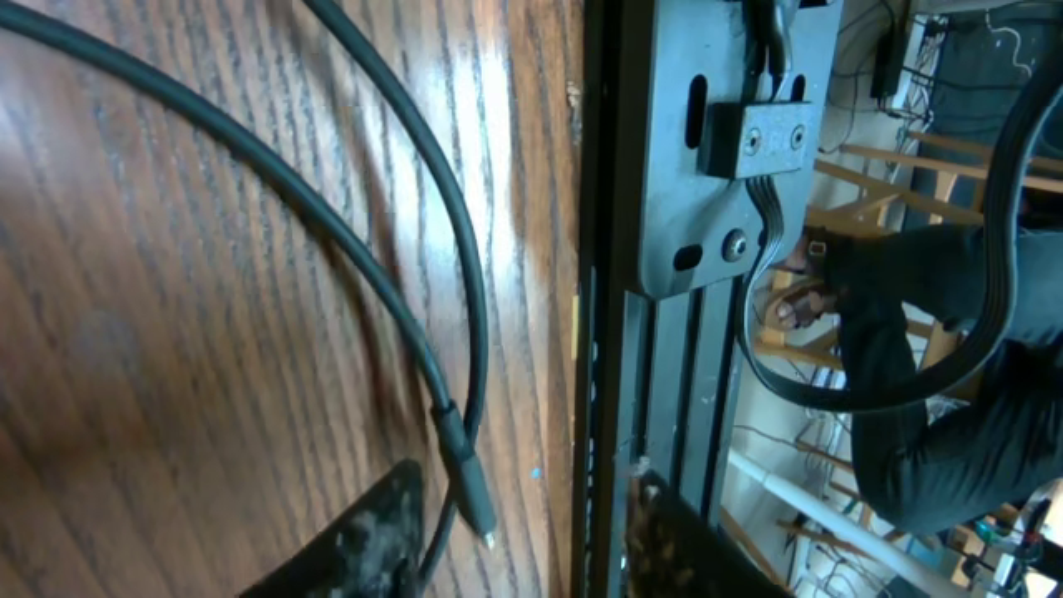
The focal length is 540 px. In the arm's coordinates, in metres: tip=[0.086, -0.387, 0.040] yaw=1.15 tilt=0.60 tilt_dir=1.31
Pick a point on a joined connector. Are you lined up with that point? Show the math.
Joined connector: pixel (462, 465)
Spot straight below the gripper: (433, 392)
Offset right in the picture ≈ 0.004 m
Offset up in the picture ≈ -0.019 m
Picture right, in the arm's axes = (cos(yaw), sin(yaw)) = (cos(1.15), sin(1.15)) = (0.408, 0.913)
Picture up, in the arm's axes = (-sin(yaw), cos(yaw)) = (-0.913, 0.408)
Move = offset right × picture right + offset up × picture up = 0.004 × (0.408, 0.913) + (-0.019) × (-0.913, 0.408) = (0.019, -0.004) m
Goal = tip + move = (0.086, -0.387) + (0.019, -0.004) = (0.105, -0.391) m
Distance to move = √(0.019² + (-0.004)²) = 0.019 m
Lined up (within 0.02 m)? 0.019 < 0.02, so yes
